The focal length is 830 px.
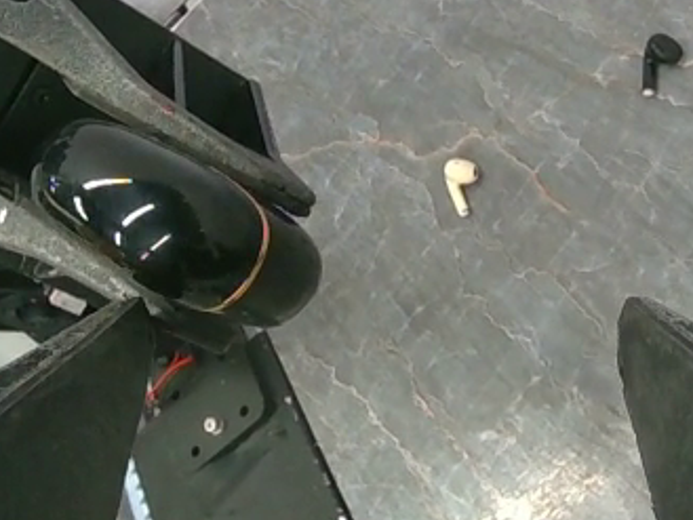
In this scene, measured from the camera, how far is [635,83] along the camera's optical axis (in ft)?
1.358

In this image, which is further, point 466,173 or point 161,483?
point 161,483

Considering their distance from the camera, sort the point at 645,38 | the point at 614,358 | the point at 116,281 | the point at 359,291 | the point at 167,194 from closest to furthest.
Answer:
the point at 167,194
the point at 116,281
the point at 614,358
the point at 645,38
the point at 359,291

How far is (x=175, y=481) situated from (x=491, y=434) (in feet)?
0.660

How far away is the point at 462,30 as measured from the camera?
488 mm

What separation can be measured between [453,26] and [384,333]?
0.192 metres

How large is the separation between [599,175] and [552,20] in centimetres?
10.3

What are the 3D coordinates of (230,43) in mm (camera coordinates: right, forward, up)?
(-85, 604, 160)

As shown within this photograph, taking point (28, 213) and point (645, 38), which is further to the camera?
point (645, 38)

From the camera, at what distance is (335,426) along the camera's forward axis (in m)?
0.454

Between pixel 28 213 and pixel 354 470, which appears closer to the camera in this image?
pixel 28 213

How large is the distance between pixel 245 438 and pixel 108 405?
1.175ft

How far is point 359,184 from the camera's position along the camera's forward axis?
496 millimetres

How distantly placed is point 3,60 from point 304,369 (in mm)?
303

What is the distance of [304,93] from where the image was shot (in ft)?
1.788

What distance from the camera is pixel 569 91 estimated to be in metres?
0.434

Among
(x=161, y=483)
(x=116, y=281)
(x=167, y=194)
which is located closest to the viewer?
(x=167, y=194)

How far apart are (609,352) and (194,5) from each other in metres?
0.461

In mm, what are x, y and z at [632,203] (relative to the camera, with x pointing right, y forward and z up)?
(141, 396, 28)

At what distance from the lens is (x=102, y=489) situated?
129mm

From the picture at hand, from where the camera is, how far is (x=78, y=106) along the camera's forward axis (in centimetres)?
20.9

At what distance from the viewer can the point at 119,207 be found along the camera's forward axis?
136 mm

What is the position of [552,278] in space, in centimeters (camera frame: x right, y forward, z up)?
(10.4, 40.8, -0.9)
